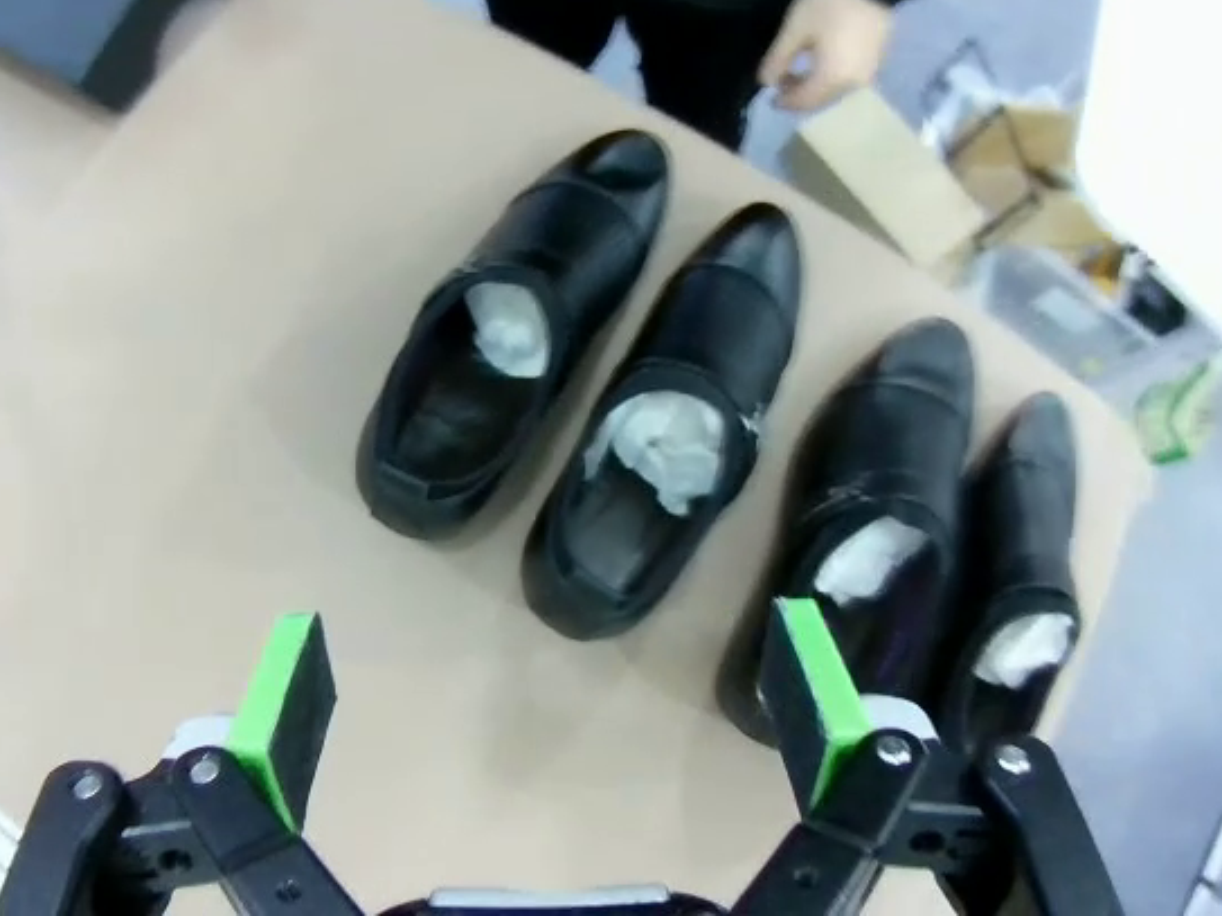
[request] Is the black shoe near [678, 415]'s width under 2 in?
A. Yes
B. No
[reply] B. No
